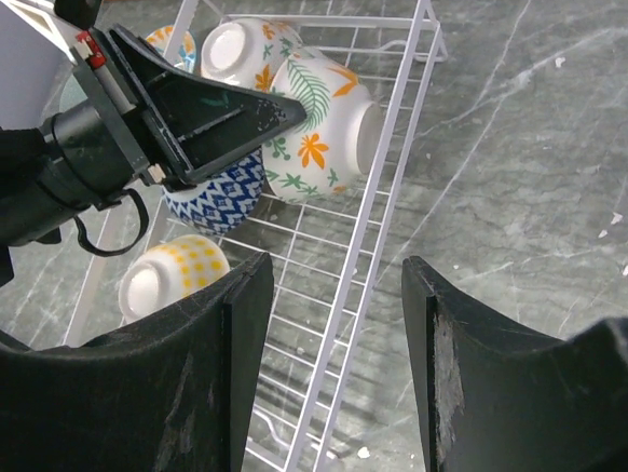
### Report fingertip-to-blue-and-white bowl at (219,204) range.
27.5cm

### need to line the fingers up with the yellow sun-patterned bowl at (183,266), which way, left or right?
Left

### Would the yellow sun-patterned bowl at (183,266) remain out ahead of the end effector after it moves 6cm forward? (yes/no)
Yes

